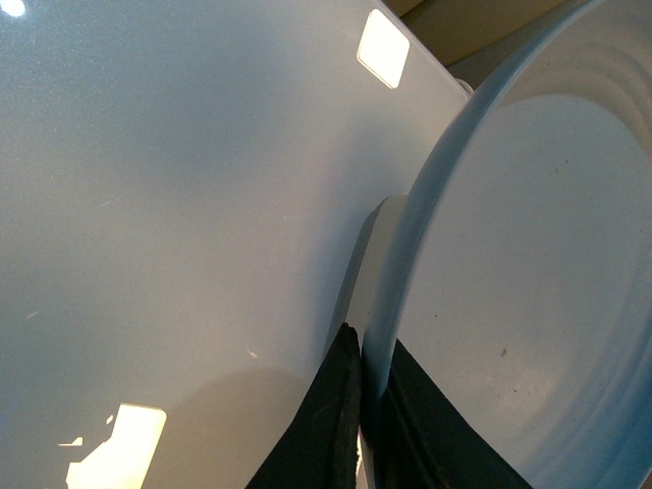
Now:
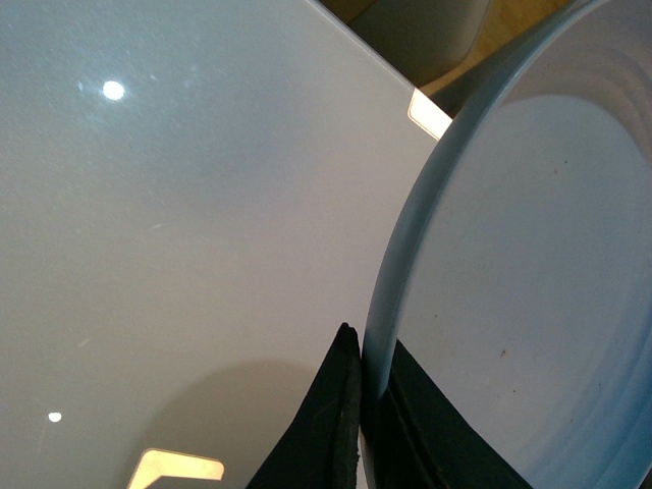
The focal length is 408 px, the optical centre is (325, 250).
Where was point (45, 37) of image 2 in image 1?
out of view
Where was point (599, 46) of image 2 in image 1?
moved
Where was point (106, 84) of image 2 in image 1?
out of view
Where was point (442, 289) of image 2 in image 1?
moved
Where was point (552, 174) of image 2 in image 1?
moved
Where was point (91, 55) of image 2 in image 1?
out of view
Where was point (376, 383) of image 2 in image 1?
on the gripper
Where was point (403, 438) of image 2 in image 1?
on the gripper
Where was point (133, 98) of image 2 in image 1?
out of view
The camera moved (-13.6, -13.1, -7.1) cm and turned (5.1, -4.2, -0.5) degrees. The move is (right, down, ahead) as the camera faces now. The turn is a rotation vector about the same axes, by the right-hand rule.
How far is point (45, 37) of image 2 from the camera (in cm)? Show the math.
Same point in image 1: out of view, so can't triangulate
Depth by eye ≈ 30.2 cm
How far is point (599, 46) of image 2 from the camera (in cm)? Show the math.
Same point in image 1: it moved, so can't triangulate
Depth by eye ≈ 12.1 cm
